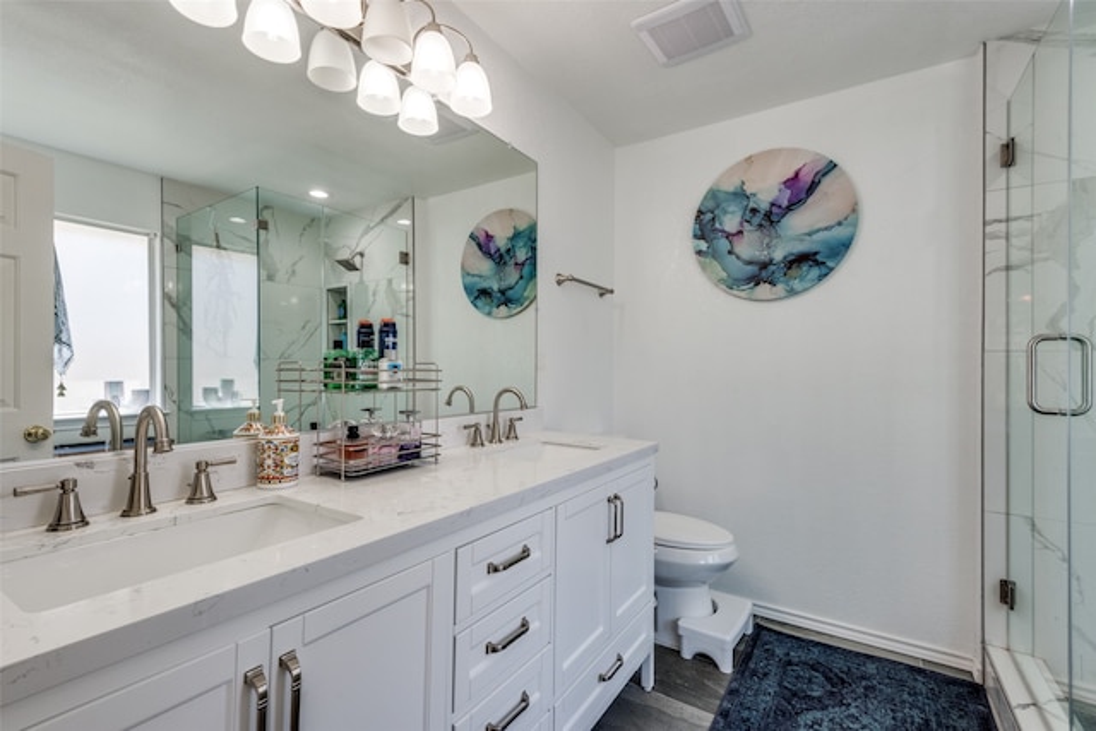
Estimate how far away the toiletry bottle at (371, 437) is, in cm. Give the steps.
Opposite edges: (367, 406), (372, 461)
Real size: about 14.6 cm
Size in the image = sqrt((372 - 367)^2 + (461 - 406)^2) = 55 px
Focal length: about 500 px
Depth = focal length * real size / size in the image = 500 * 14.6 / 55 = 132.7 cm
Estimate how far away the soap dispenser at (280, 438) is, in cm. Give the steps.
Opposite edges: (278, 398), (277, 488)
Real size: about 20.2 cm
Size in the image = sqrt((278 - 277)^2 + (488 - 398)^2) = 90 px
Depth = focal length * real size / size in the image = 500 * 20.2 / 90 = 112.2 cm
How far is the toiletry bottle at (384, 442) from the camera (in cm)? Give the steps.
Opposite edges: (384, 423), (387, 465)
Real size: about 10.9 cm
Size in the image = sqrt((387 - 384)^2 + (465 - 423)^2) = 42 px
Depth = focal length * real size / size in the image = 500 * 10.9 / 42 = 129.8 cm
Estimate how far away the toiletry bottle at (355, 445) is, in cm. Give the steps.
Opposite edges: (354, 422), (349, 464)
Real size: about 10.2 cm
Size in the image = sqrt((354 - 349)^2 + (464 - 422)^2) = 42 px
Depth = focal length * real size / size in the image = 500 * 10.2 / 42 = 121.4 cm
